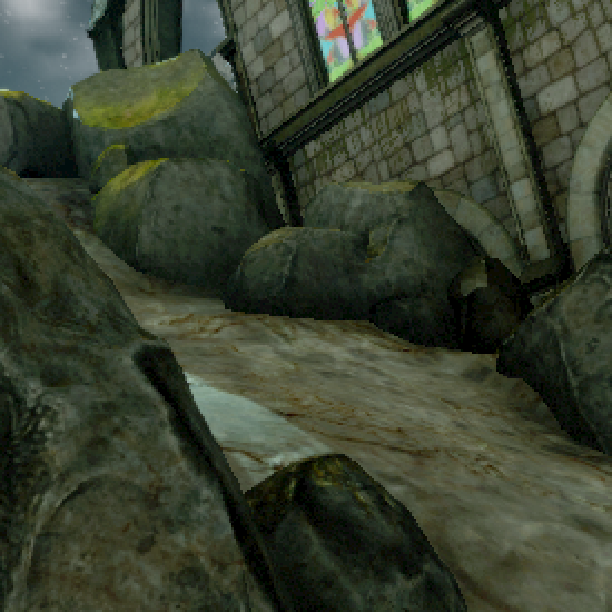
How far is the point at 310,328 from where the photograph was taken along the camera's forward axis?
8.61 meters

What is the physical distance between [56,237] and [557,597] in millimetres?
3034

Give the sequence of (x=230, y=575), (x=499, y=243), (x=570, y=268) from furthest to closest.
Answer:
1. (x=499, y=243)
2. (x=570, y=268)
3. (x=230, y=575)

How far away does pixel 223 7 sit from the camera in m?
17.5

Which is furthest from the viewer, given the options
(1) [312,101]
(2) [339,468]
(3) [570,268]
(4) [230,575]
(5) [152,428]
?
(1) [312,101]

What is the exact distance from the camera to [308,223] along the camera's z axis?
12528 millimetres

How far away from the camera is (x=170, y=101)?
14.5 meters

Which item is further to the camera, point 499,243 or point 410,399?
point 499,243

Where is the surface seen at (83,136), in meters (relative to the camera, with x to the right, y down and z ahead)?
(-4.04, -3.06, 14.39)

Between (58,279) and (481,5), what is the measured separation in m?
11.0

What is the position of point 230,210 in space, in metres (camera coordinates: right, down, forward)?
(-1.12, -1.46, 11.86)

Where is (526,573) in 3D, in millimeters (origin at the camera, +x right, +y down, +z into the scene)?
(1218, 1471, 3663)

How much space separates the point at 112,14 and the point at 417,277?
13493mm

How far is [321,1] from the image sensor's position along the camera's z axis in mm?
18870

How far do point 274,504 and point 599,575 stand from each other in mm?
2495

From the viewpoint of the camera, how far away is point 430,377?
7.79 m

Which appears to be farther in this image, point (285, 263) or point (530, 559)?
point (285, 263)

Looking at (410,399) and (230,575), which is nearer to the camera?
(230,575)

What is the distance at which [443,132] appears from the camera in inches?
487

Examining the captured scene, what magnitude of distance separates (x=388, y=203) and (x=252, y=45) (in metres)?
6.99

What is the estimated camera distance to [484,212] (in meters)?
11.7

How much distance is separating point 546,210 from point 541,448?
18.2 feet

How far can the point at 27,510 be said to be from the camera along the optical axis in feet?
4.61
